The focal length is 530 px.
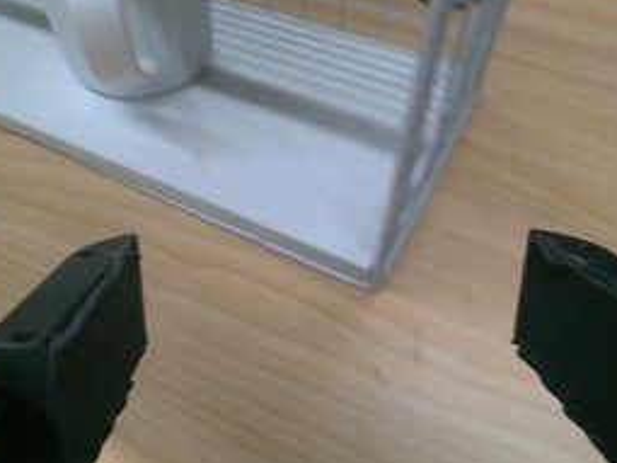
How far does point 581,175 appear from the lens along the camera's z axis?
27.0 cm

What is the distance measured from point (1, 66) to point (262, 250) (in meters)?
0.19

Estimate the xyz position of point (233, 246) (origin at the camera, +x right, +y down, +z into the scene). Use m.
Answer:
(-0.034, 0.007, 0.236)

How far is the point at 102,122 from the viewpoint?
0.865 feet

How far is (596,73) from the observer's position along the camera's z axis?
1.064ft

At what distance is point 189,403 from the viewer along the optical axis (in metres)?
0.19

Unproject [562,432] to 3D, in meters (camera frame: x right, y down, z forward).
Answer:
(0.090, 0.071, 0.191)

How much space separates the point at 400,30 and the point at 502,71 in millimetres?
72

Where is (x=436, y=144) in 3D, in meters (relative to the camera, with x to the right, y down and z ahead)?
(0.061, -0.042, 0.254)

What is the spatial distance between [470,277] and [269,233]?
0.09 m

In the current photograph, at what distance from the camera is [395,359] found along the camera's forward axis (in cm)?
20.5

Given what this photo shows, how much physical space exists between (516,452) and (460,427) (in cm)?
2.0

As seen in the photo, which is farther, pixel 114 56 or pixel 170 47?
pixel 170 47

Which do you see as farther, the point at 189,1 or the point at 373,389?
the point at 189,1

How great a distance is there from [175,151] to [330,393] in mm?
135

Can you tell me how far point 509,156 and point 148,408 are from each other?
0.21 metres

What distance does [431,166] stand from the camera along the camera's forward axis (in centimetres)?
25.7

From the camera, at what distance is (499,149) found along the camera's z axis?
0.921ft

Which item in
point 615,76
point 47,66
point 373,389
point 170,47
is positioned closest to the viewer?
point 373,389

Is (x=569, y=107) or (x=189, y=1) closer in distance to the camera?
(x=189, y=1)

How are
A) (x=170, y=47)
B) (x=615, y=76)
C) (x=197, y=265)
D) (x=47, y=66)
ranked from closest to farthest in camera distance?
(x=197, y=265) < (x=170, y=47) < (x=47, y=66) < (x=615, y=76)

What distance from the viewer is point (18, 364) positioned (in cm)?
6.1

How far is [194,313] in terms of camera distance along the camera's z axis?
214 millimetres
